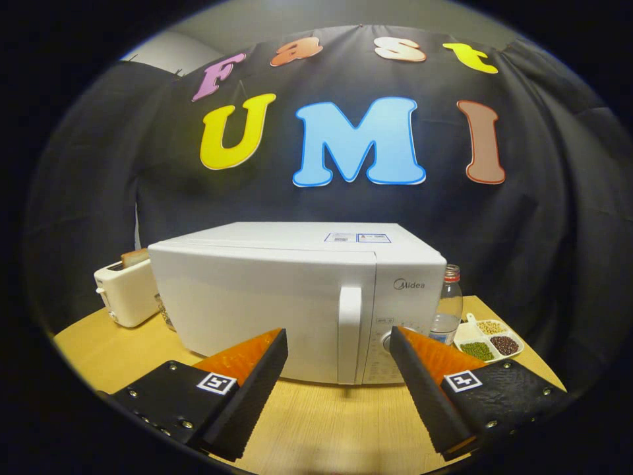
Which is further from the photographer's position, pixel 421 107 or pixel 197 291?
pixel 421 107

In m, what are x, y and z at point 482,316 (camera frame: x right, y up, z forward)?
(0.385, -0.214, 0.365)

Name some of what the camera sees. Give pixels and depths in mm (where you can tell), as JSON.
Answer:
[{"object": "white microwave", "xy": [283, 297], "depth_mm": 207}, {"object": "control panel", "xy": [404, 310], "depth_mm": 190}, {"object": "white toaster", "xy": [124, 290]}, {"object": "clear plastic bottle", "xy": [449, 305]}, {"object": "wooden table", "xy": [322, 423]}]

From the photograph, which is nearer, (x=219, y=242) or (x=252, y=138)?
(x=219, y=242)

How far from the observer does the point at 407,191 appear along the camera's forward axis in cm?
49.7

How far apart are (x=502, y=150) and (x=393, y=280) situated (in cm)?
58.8

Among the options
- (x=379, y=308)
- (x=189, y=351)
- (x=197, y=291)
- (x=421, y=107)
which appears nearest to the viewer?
(x=379, y=308)

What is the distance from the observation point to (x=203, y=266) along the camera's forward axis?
0.217 meters

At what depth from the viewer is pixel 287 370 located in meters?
0.247

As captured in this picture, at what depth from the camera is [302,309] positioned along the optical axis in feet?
0.683

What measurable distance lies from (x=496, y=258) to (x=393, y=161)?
42.5cm

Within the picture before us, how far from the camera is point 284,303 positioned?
20.9 centimetres

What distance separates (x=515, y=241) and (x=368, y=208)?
1.483 ft

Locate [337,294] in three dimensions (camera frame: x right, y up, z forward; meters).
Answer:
(0.019, -0.062, 0.198)

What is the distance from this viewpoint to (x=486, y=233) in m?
0.452

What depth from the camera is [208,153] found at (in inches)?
25.80

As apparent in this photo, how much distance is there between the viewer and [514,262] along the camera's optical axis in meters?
0.428

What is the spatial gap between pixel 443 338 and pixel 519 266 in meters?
0.473
